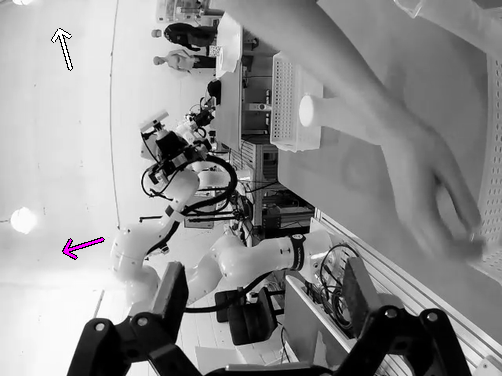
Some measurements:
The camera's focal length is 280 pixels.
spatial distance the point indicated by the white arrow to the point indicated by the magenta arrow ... 134 in
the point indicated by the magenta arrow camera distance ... 149 in
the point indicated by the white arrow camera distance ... 117 in
